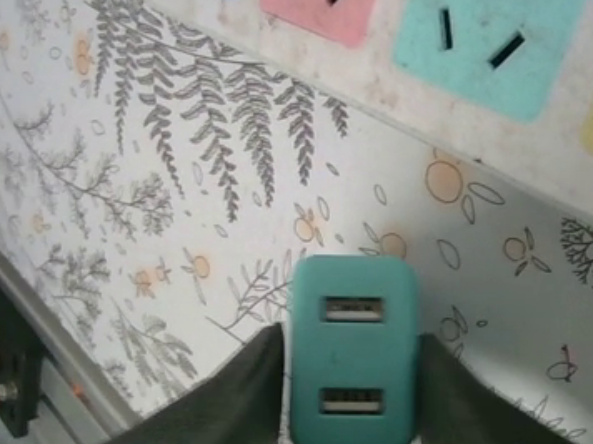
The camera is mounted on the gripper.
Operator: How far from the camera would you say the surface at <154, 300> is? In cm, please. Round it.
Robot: 27 cm
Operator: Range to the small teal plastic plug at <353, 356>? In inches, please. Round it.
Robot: 5 in
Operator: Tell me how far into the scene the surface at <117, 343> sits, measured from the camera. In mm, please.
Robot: 293 mm
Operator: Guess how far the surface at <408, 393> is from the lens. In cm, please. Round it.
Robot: 13 cm
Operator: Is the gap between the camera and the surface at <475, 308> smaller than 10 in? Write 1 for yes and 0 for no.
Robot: 1
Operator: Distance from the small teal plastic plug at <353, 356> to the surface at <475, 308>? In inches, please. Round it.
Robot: 2 in
